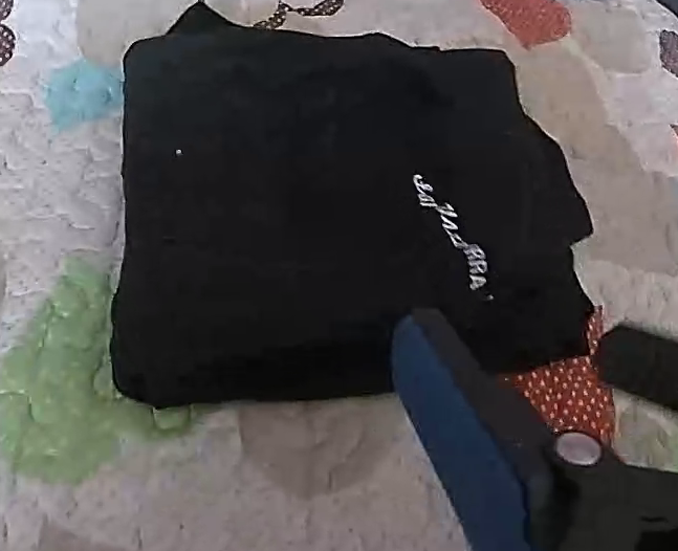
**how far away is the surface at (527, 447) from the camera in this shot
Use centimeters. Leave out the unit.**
8.6

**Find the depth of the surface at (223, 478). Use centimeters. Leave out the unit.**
21.5

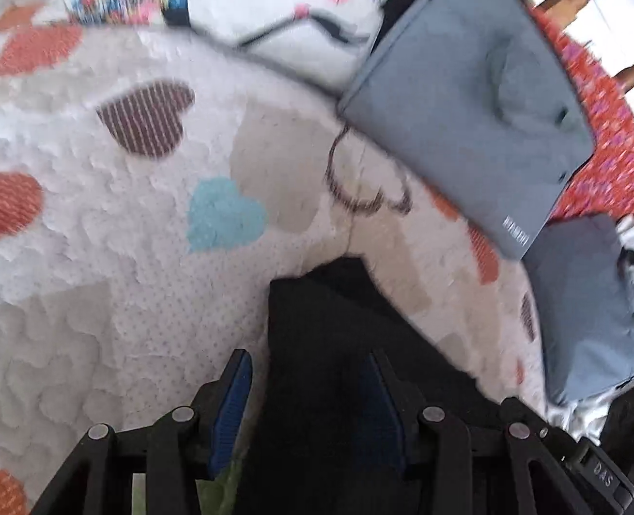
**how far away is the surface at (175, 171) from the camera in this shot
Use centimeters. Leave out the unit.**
16.8

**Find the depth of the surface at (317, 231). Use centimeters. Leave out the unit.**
21.0

